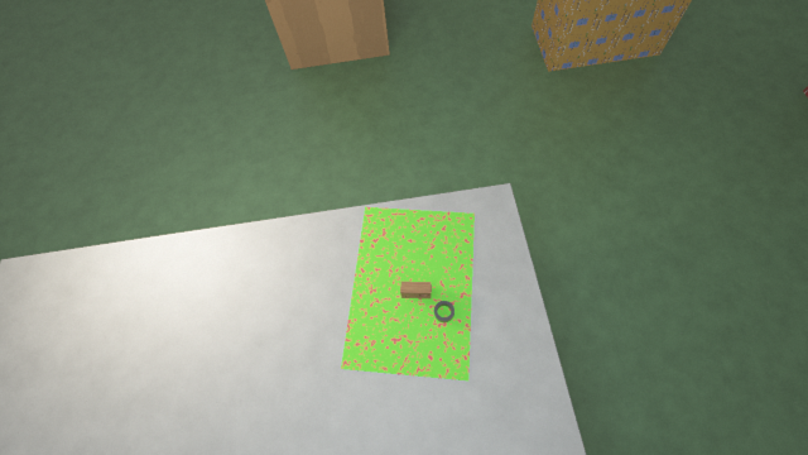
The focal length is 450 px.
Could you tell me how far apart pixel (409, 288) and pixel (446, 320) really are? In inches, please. 4 inches
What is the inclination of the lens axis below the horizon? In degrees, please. 64°
